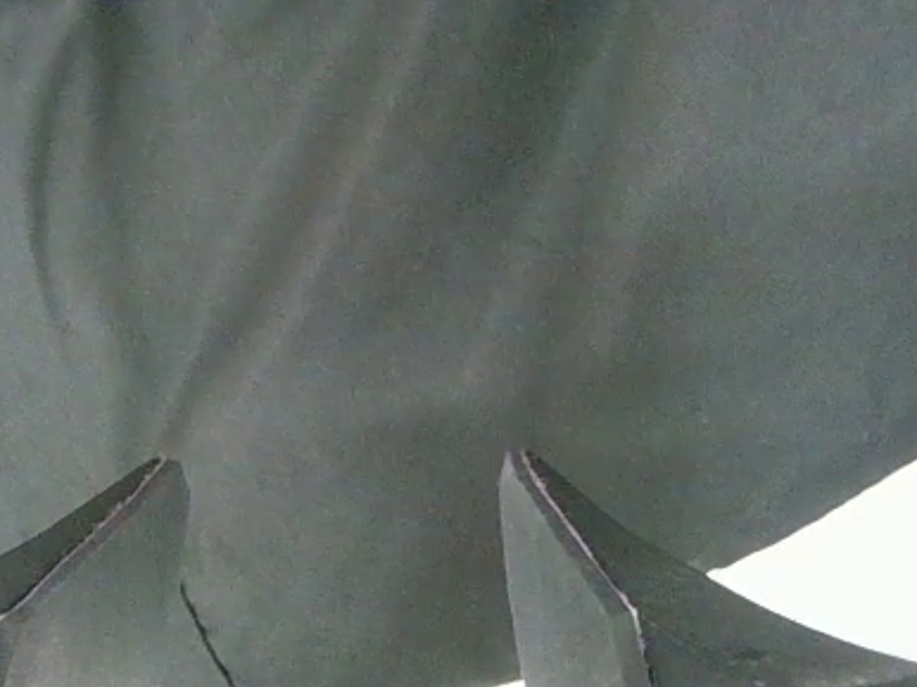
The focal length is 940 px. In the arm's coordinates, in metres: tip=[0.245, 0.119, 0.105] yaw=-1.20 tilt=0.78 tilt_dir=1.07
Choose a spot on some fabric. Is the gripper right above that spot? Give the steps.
Fabric: at (326, 143)
Going straight down, the gripper lands at: (499, 375)
Error right in the picture ≈ -0.042 m
Error up in the picture ≈ 0.045 m
Picture right, in the arm's axes = (cos(yaw), sin(yaw)) = (cos(-1.20), sin(-1.20)) = (0.362, -0.932)
Picture up, in the arm's axes = (-sin(yaw), cos(yaw)) = (0.932, 0.362)
Move = error right × picture right + error up × picture up = -0.042 × (0.362, -0.932) + 0.045 × (0.932, 0.362) = (0.027, 0.055) m
New position = tip + move = (0.245, 0.119) + (0.027, 0.055) = (0.272, 0.174) m
Length of the move = √(0.027² + 0.055²) = 0.061 m
Lined up (within 0.02 m)? 0.061 ≥ 0.02, so no
